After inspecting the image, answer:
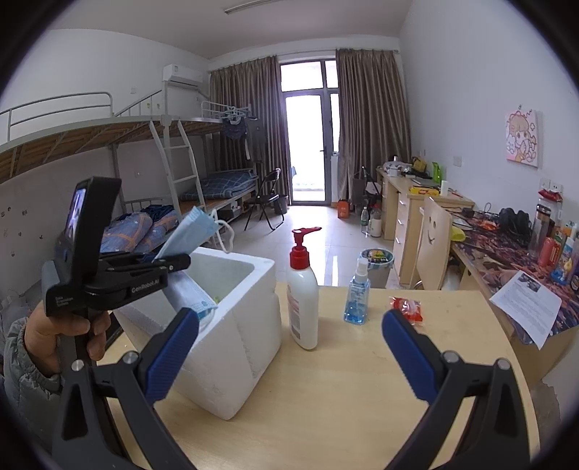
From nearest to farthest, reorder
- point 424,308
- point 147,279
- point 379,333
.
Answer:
point 147,279, point 379,333, point 424,308

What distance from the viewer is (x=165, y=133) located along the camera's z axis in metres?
1.54

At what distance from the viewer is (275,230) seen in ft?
9.41

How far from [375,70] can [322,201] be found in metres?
2.49

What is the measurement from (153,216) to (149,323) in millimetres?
1851

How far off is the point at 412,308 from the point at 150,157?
3259mm

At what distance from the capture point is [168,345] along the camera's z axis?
7.7 centimetres

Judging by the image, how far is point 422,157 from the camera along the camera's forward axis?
2331 mm

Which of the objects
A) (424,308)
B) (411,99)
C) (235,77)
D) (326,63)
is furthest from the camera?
(235,77)

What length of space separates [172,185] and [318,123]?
8.822 feet

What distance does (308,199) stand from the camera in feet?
12.59

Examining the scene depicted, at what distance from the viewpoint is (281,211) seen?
335.2cm

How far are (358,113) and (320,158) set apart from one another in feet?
3.36

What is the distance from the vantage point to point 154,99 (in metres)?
2.17

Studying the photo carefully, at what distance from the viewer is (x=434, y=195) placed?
131.8cm

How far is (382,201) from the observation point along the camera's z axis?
8.606ft

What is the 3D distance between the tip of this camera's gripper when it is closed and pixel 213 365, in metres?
0.12

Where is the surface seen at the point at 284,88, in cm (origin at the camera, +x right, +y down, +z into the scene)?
(-8.5, -270.0, 309.9)

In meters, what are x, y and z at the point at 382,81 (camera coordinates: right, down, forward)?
(1.443, -2.570, 2.516)

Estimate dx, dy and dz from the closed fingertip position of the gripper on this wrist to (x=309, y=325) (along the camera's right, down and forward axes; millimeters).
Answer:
(28, 81, 186)

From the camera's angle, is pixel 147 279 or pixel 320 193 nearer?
pixel 147 279

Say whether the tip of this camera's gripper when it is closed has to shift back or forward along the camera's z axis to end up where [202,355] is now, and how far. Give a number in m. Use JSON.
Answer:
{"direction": "forward", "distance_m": 0.040}

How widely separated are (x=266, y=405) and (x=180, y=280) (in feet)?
0.68

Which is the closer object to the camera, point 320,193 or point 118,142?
point 118,142

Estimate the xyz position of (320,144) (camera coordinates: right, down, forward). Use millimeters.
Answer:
(504, -1707, 3416)

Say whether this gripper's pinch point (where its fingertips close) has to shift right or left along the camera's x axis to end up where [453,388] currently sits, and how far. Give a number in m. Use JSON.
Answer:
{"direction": "right", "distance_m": 0.055}

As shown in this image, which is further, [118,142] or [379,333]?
[118,142]
